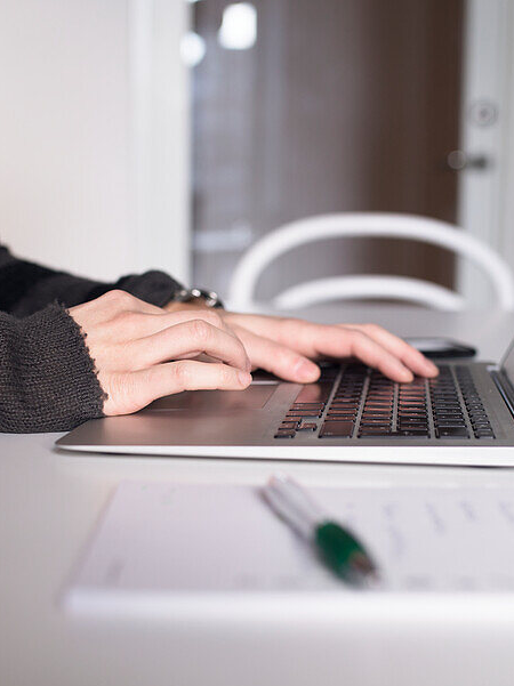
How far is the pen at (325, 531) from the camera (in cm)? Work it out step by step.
Edge pixels: (269, 478), (373, 581)
Physical size parallel to the image plane ≈ 5.2 cm
Size in pixels = √((373 - 269)² + (581 - 478)²) = 146 px
Focal length ≈ 1010 px
Depth = focal length × physical size / size in pixels = 1010 × 5.2 / 146 = 36.0 cm
